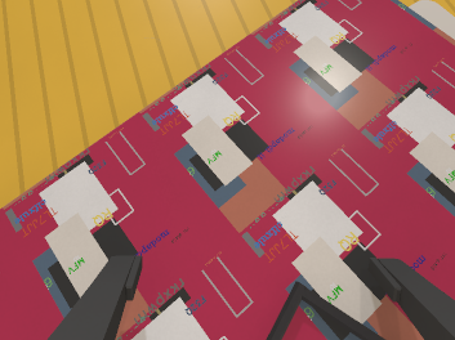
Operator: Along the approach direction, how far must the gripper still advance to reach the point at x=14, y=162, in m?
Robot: About 0.063 metres.
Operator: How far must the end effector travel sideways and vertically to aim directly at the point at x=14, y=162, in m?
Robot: 0.103 metres left and 0.012 metres up.
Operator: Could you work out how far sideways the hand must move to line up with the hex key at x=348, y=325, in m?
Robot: 0.025 metres right.
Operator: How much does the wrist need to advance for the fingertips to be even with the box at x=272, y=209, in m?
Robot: About 0.014 metres.
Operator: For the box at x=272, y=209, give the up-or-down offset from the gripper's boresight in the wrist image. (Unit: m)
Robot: 0.010 metres up.
